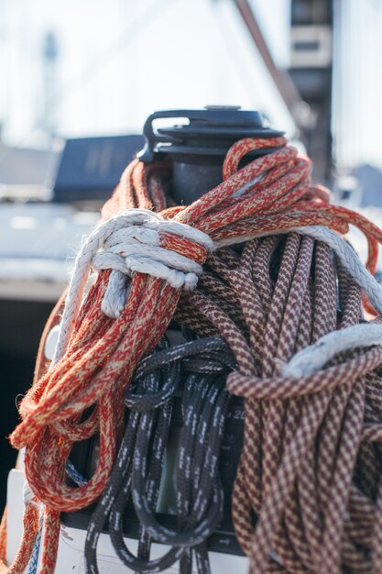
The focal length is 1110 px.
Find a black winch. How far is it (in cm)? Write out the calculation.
Pixel: (201, 144)
Edges: (145, 162), (266, 124)
Apparent span = √((266 - 145)² + (162 - 124)²) = 127 px
True span ≈ 11.8 cm
Depth = focal length × true span / apparent span = 1110 × 11.8 / 127 = 103.1 cm
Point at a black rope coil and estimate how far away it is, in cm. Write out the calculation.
Pixel: (149, 458)
Edges: (142, 573), (195, 340)
Apparent span = √((195 - 142)² + (573 - 340)²) = 239 px
True span ≈ 18.9 cm
Depth = focal length × true span / apparent span = 1110 × 18.9 / 239 = 87.8 cm
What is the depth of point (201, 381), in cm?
91.1
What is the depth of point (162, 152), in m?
1.07
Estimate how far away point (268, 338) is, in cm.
87.8
